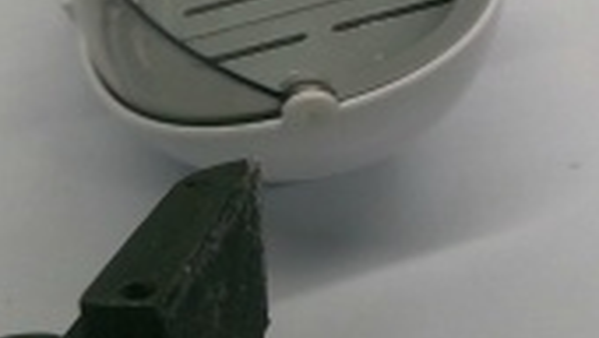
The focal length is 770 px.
**Question:** Where along the depth axis is the point at (174, 262), counting from the camera? (Unit: metres)
**Answer:** 0.077m.

**Question:** What's the distance from my viewpoint to the point at (565, 269)? (Unit: metres)
**Answer:** 0.167m.

**Question:** Which would the camera see as farther away: the point at (223, 181) or the point at (163, 103)?
**Answer:** The point at (163, 103).

**Question:** What's the distance from my viewpoint to the point at (192, 12)? (Unit: metres)
**Answer:** 0.175m.

**Question:** Tell me the distance from the viewpoint to the point at (371, 132). (Unit: metres)
**Answer:** 0.138m.

**Question:** Looking at this photo, what's the depth of the point at (96, 72)? (Unit: metres)
**Answer:** 0.153m.

